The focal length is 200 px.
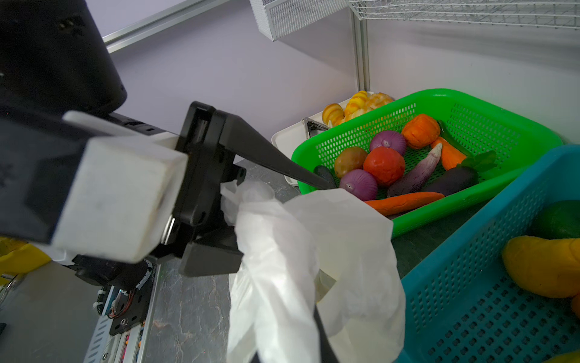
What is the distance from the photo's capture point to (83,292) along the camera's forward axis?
19.67 inches

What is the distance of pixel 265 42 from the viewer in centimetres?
56.3

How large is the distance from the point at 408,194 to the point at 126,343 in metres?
0.576

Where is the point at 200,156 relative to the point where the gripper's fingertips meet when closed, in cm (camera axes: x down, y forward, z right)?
(-6.1, 3.4, -5.7)

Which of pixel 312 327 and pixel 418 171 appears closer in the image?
pixel 312 327

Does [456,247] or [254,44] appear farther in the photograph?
[254,44]

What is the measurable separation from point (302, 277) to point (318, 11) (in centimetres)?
50.6

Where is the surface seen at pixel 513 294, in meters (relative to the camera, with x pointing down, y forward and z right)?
(0.144, 0.262, 0.284)

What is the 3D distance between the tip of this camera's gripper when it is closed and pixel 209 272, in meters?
0.061

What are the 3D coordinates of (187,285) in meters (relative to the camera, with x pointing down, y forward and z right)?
(0.218, 0.428, -0.222)

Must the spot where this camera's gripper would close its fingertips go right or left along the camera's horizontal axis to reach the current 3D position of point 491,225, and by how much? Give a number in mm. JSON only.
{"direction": "right", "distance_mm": 239}

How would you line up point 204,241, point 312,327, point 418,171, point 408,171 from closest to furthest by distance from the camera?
point 312,327
point 204,241
point 418,171
point 408,171

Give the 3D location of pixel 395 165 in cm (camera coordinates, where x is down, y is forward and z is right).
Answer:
(-1.7, 38.2, 19.3)

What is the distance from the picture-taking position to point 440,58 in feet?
1.419

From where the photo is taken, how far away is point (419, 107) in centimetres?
46.5

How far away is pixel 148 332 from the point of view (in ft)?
1.264

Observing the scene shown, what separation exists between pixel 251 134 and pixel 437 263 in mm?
236

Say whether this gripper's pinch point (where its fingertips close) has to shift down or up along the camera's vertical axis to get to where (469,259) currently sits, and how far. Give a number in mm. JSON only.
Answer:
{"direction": "down", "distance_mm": 46}

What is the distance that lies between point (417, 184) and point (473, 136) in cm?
15.5

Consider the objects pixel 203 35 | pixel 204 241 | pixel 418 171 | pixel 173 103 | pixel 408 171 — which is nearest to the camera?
pixel 204 241

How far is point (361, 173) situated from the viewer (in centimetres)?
38.9

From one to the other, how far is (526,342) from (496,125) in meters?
0.300

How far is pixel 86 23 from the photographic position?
10.8 centimetres

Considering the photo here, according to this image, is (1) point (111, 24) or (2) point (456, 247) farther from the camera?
(1) point (111, 24)

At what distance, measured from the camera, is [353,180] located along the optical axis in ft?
1.273

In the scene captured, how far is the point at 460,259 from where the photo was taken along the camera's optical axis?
9.39 inches

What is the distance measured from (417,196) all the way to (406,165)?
0.457 feet
